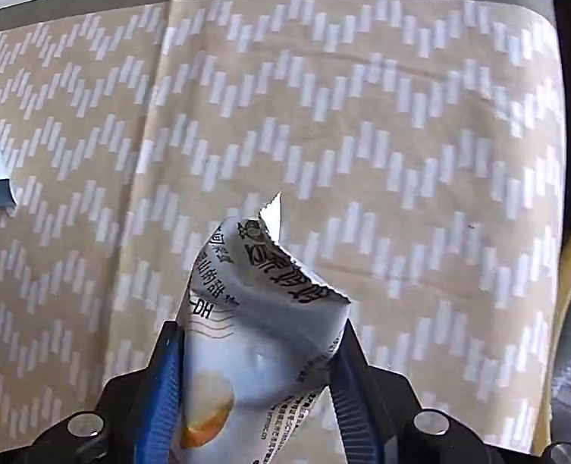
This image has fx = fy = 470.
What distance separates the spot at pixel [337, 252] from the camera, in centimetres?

18.2 cm.

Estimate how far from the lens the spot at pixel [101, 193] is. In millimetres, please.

211 mm.

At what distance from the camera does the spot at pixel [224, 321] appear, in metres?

0.109 m.

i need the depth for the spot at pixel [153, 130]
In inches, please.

8.3 in.

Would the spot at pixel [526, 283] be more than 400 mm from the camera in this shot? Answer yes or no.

No.

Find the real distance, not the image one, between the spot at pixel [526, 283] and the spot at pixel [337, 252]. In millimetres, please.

77 mm.

